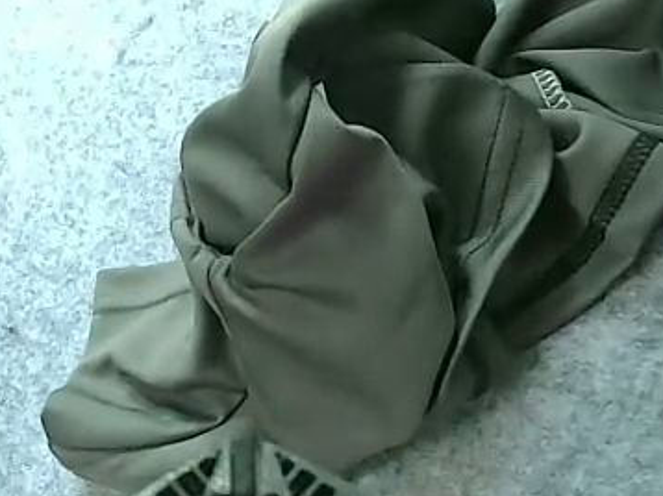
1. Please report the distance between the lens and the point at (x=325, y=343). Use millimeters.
232 mm
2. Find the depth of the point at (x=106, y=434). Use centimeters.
27.8 cm
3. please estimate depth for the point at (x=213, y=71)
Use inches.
14.0 in
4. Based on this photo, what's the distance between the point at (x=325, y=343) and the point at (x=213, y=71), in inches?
6.5 in
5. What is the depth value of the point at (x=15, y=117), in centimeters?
38.9 cm
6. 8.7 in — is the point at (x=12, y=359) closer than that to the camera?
no
